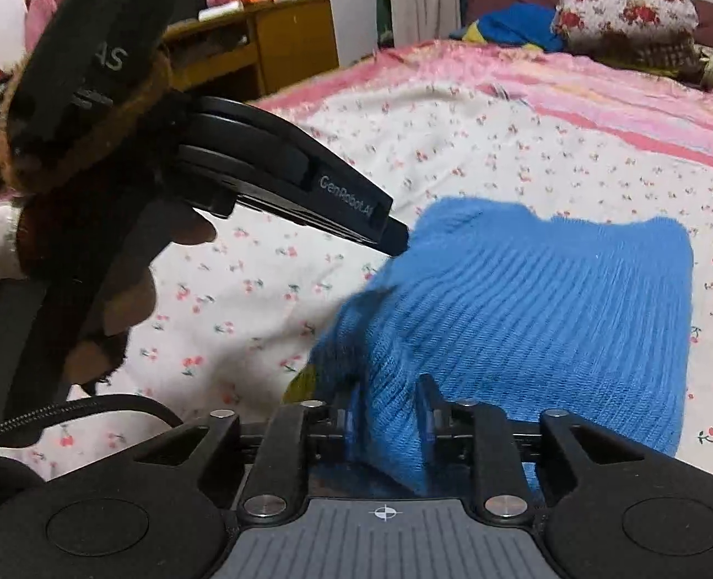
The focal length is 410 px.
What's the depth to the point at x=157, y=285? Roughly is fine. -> 32 centimetres
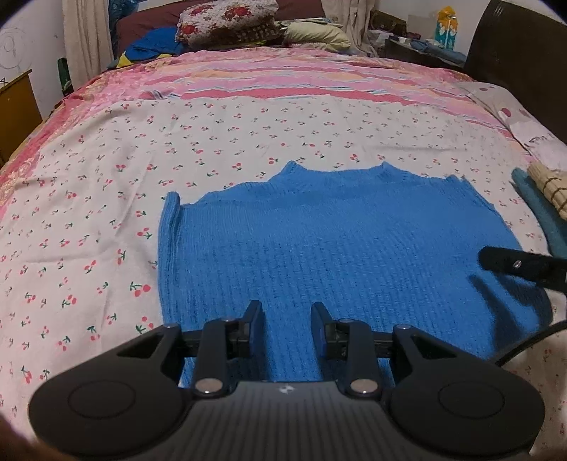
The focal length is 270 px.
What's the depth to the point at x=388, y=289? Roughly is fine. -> 18 centimetres
